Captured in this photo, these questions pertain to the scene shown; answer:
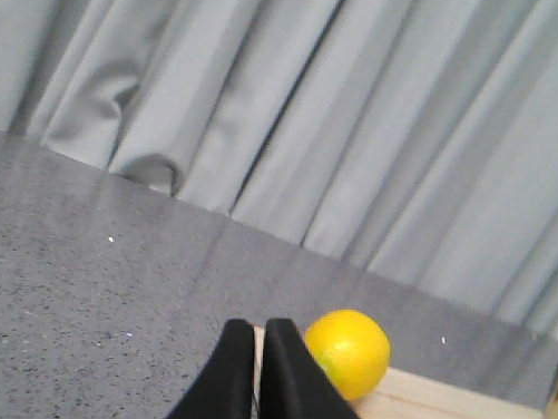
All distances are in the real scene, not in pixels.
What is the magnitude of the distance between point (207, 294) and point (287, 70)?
0.330 m

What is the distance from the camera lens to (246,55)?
0.736 meters

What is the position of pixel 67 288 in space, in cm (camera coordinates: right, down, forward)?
(-16.7, 6.2, 43.1)

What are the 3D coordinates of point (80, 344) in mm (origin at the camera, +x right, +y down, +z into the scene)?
(-135, 92, 373)

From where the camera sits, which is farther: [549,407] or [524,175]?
[524,175]

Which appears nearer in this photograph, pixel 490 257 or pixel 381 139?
pixel 381 139

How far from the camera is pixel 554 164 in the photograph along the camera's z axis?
0.855 m

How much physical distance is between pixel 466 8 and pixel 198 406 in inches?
29.90

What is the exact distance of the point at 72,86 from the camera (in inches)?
26.32

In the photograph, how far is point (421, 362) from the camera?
0.632m

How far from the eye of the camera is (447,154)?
80.2 cm

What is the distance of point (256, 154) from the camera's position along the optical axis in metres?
0.761

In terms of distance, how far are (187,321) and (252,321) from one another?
79 mm

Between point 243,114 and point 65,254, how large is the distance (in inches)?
13.37

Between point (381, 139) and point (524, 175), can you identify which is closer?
point (381, 139)

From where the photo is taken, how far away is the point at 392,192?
83.8 centimetres

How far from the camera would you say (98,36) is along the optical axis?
65.0cm

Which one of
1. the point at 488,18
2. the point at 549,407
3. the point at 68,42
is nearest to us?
the point at 549,407

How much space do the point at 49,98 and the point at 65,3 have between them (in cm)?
11.5

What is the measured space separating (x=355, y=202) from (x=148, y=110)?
1.056ft

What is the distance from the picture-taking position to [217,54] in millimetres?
681

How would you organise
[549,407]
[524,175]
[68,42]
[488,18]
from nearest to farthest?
[549,407]
[68,42]
[488,18]
[524,175]

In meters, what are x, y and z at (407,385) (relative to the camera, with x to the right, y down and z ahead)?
(0.119, 0.164, 0.523)
